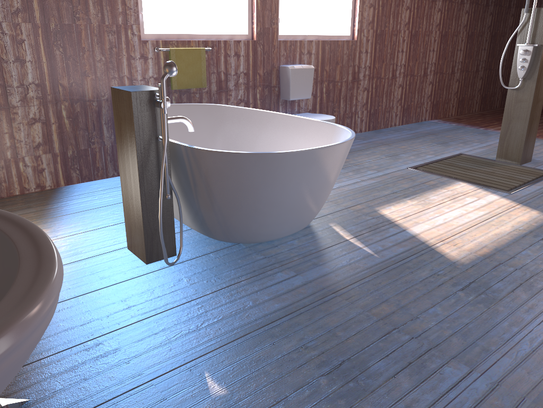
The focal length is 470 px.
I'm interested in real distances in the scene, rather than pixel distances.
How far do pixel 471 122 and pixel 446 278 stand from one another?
5.23 meters

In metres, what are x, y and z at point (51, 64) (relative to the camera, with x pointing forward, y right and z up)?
(3.69, -1.72, 1.10)

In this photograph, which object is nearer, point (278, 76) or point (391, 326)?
point (391, 326)

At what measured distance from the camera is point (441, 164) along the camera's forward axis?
472 centimetres

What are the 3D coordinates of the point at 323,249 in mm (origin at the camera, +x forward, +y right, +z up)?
(2854, 317, -278)

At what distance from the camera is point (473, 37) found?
740 centimetres

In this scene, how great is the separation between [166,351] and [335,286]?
943 mm

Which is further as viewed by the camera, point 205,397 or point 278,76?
point 278,76

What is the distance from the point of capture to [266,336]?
2.04 metres

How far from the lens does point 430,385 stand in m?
1.76

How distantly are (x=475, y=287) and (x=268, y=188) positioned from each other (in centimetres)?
120

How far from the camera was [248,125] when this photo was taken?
152 inches

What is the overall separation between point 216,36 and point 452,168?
2.64 metres

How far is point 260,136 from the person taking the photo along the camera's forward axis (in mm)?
3767

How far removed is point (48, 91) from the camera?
3.73 meters

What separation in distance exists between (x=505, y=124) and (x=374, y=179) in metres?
1.65

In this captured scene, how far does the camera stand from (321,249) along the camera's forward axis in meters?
2.86

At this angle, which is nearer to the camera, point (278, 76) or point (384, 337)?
point (384, 337)

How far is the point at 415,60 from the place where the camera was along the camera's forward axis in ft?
21.7

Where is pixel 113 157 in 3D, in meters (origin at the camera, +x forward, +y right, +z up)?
(4.21, -1.42, 0.41)

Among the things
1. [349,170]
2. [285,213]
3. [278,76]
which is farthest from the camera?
[278,76]

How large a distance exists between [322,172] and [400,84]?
439cm

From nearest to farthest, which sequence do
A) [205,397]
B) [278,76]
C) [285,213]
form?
[205,397]
[285,213]
[278,76]
